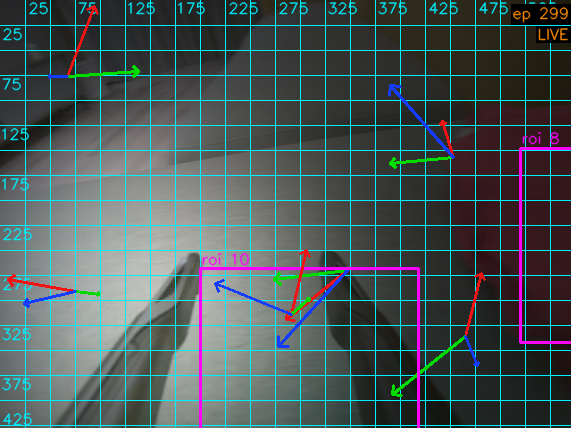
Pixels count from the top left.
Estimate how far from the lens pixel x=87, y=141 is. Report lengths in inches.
~72.4 inches

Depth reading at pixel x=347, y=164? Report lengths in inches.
~11.7 inches

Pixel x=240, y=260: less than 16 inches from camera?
yes

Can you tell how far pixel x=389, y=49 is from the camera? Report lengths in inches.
~29.1 inches

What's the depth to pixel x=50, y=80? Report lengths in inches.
~87.4 inches

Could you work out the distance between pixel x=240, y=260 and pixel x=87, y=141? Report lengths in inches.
~84.1 inches

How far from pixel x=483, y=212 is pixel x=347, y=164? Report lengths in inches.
~5.7 inches

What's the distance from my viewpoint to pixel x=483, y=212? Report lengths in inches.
~6.7 inches

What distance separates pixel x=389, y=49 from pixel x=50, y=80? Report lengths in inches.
~105.9 inches

